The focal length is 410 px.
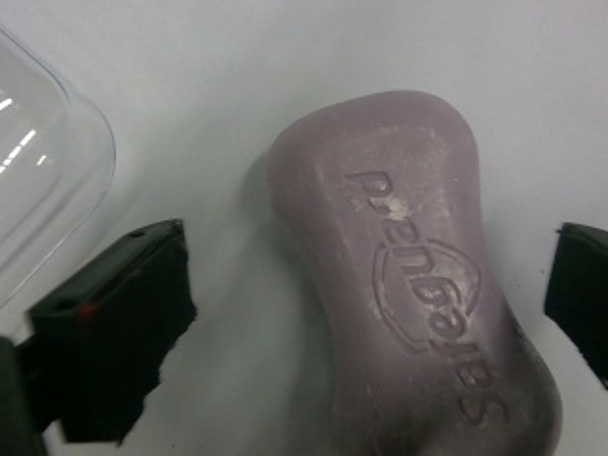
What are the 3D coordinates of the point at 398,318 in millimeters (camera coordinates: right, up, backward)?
(19, -18, -82)

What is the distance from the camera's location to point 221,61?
0.406ft

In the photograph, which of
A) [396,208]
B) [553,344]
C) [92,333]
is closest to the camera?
[92,333]

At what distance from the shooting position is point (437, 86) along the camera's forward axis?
0.394ft

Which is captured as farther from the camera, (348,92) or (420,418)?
(348,92)

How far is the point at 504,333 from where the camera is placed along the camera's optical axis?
8.2cm

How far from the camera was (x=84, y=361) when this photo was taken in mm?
63

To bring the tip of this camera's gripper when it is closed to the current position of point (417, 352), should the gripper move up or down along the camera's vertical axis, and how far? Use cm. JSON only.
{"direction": "down", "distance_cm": 1.7}

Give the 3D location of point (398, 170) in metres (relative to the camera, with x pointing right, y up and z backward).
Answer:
(0.020, 0.012, -0.086)

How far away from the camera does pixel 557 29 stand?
0.121 meters

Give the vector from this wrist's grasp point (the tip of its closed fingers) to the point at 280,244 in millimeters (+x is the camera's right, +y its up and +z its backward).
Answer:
(-24, 3, -3)

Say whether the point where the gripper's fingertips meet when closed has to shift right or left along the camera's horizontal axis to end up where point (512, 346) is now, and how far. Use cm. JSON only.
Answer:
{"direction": "right", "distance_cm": 2.6}

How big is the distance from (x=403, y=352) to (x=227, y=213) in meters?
0.062

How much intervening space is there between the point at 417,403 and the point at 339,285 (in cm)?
2.8

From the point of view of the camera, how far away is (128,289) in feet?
0.239

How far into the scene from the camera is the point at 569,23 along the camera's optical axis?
0.398ft

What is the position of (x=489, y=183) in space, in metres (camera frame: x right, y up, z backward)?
(0.054, 0.013, -0.116)

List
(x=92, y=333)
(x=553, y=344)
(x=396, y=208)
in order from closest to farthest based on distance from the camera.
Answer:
(x=92, y=333), (x=396, y=208), (x=553, y=344)

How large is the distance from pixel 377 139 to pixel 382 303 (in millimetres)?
34

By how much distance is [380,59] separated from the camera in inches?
4.80

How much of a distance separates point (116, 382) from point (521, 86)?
12.7 cm

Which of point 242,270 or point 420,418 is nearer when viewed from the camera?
point 420,418

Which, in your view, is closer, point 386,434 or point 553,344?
point 386,434

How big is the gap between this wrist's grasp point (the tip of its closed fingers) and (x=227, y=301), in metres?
0.040

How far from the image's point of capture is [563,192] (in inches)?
4.49

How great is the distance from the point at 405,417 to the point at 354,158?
5.3 cm

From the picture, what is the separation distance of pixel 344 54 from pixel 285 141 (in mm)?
45
